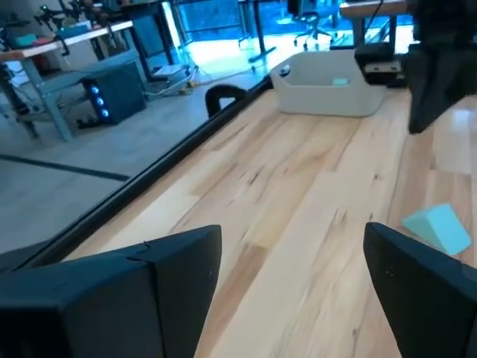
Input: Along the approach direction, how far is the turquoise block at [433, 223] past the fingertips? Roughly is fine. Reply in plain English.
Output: The along-axis distance from the fingertips to the turquoise block at [433, 223] works out to 17 cm.
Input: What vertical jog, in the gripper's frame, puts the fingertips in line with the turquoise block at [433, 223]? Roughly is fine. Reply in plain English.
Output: The up/down offset of the turquoise block at [433, 223] from the tool axis, in the end effector's frame, is 8 cm down.
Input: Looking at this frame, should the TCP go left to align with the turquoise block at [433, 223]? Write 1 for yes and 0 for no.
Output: 0
